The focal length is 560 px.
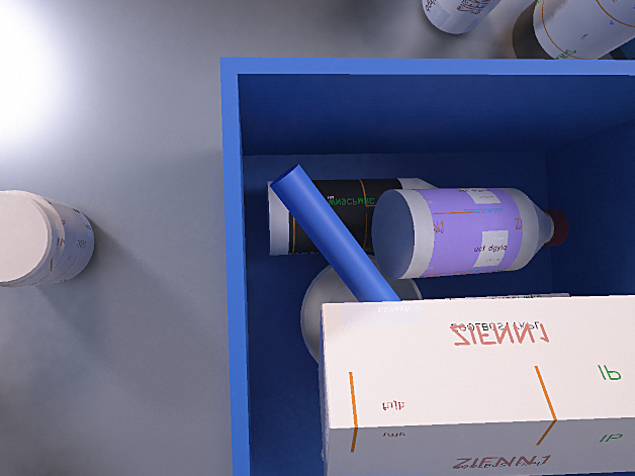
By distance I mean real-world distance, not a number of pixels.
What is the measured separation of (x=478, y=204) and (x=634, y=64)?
0.426 ft

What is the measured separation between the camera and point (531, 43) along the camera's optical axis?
0.500m

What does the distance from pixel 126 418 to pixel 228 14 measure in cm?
36.4

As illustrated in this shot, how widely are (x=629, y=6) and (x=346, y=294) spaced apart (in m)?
0.305

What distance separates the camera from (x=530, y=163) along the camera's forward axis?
52.3cm

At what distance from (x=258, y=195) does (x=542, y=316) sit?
0.268m

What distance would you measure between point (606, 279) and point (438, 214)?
16.7 cm

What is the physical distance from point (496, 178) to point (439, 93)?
0.220 m

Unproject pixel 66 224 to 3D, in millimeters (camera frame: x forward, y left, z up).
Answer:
(402, 182, 10)

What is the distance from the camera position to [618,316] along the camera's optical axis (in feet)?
1.003

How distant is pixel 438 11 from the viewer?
0.493 meters

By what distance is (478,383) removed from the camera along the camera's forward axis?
0.905 ft

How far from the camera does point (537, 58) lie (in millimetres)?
505

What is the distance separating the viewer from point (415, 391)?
272 mm

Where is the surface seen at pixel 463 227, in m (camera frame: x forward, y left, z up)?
(0.383, -0.100, 0.007)

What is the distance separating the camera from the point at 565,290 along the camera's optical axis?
0.500 meters

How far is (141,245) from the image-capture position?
0.480m

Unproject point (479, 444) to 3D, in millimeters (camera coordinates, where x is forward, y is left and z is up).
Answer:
(279, -81, -103)
